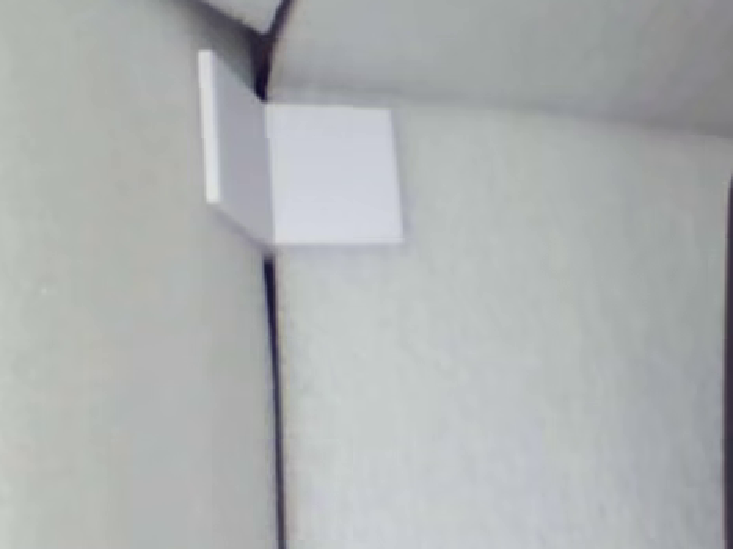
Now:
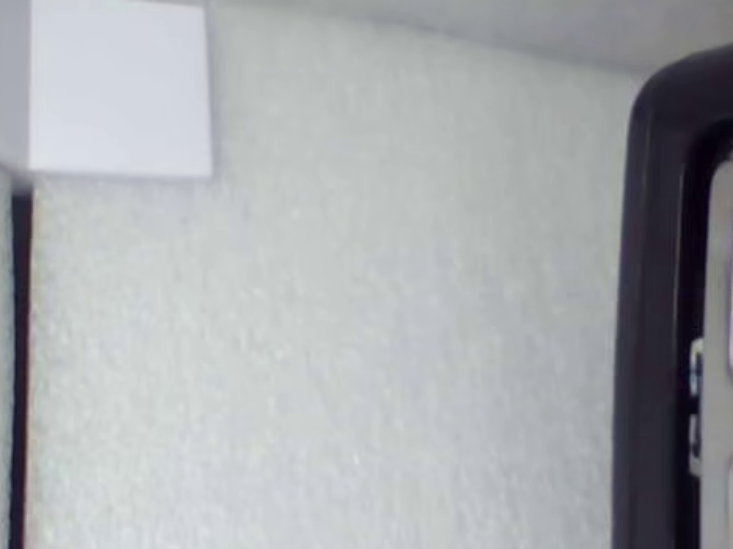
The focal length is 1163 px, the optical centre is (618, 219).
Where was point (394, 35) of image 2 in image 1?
[532, 118]
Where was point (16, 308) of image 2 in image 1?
[270, 350]
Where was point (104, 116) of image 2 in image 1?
[321, 200]
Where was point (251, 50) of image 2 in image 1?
[424, 140]
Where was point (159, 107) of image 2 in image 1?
[359, 190]
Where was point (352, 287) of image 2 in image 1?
[510, 327]
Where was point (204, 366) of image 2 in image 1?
[405, 391]
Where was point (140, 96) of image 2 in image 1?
[345, 182]
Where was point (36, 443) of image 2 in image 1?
[292, 451]
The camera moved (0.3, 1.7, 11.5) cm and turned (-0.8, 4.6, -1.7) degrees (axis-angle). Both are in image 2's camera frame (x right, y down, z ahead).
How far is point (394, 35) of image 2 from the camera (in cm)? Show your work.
Same point in image 1: (532, 118)
Lens distortion: small
With the camera's turn undone = (532, 118) rotated by (0.8, -4.6, 1.7) degrees = (441, 97)
Parallax in y = 97 - 35 = 62 px
Pixels from centre = 97 - 219 = -122 px
Depth = (focal length * move down - pixels from centre * move ahead) / parallax = (1163 * 1.7 - (-122) * 11.5) / 62 = (1977.1 - (-1403)) / 62 = 3380.1 / 62 = 54.5 cm
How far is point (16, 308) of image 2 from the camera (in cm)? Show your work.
Same point in image 1: (270, 350)
Lens distortion: too large to triangulate
Depth by eye ≈ 39.9 cm
